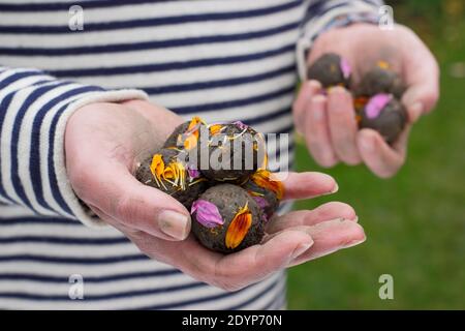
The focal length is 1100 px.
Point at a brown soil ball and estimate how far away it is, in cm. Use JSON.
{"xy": [226, 219], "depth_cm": 53.2}
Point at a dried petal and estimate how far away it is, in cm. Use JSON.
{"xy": [239, 228], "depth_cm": 52.7}
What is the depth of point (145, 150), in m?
0.55
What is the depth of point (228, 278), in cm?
49.8
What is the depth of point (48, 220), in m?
0.59
